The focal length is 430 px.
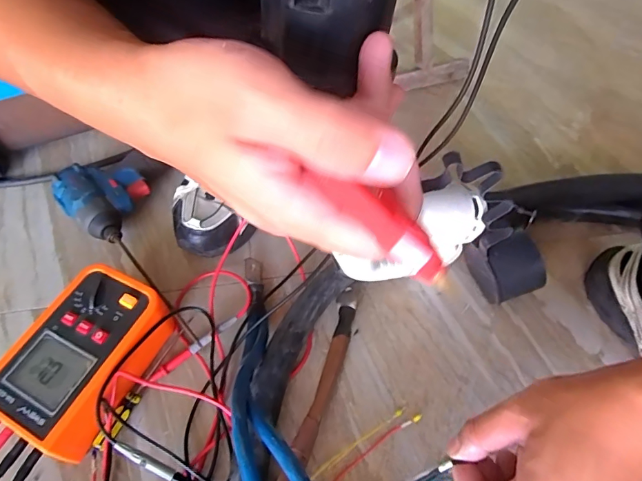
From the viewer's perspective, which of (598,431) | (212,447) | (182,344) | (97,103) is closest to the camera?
(97,103)

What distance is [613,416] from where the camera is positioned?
0.790 feet

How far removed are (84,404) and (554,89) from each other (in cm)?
73.4

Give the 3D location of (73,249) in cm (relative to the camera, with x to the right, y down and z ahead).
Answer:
(-31.6, 1.1, 52.5)

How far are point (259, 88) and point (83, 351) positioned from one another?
347mm

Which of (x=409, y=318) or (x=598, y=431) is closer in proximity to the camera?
(x=598, y=431)

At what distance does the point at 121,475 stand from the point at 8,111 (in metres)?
0.503

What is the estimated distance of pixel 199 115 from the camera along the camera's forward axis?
0.145m

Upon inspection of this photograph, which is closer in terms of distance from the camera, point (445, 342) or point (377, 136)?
point (377, 136)

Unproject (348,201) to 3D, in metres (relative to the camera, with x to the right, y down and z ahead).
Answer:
(0.010, -0.014, 0.158)

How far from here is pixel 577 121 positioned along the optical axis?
0.642 metres

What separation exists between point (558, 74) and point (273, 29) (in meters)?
0.653

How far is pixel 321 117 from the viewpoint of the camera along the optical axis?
0.137 meters

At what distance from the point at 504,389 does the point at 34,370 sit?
0.432 metres

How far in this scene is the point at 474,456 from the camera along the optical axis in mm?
290

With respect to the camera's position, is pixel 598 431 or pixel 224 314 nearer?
pixel 598 431

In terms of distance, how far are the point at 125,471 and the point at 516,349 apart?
386mm

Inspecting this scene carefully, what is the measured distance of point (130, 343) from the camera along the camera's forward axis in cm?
38.6

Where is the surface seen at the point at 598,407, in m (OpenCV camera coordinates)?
(0.150, 0.090, 0.246)

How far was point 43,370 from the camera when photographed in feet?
1.224

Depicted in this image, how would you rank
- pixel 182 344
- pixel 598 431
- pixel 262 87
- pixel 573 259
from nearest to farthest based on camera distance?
1. pixel 262 87
2. pixel 598 431
3. pixel 182 344
4. pixel 573 259

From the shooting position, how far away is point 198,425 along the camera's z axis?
39.8 centimetres

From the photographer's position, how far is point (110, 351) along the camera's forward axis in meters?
0.380
